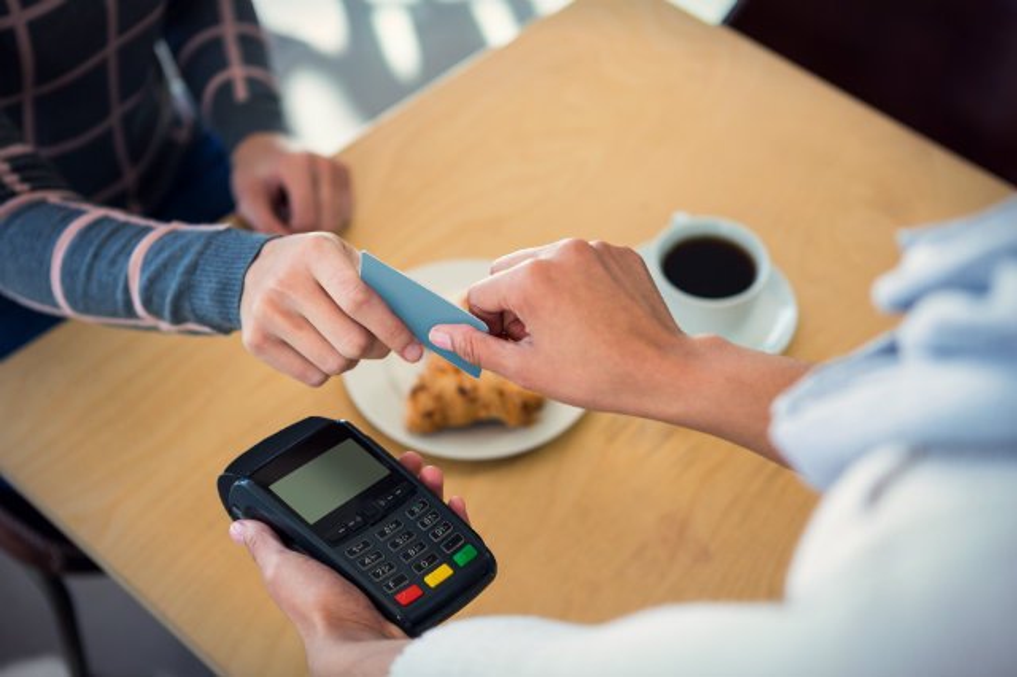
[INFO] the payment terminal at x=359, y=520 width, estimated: 0.08 m
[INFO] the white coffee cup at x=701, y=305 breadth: 0.09 m
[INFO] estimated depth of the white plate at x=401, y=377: 1.22 m
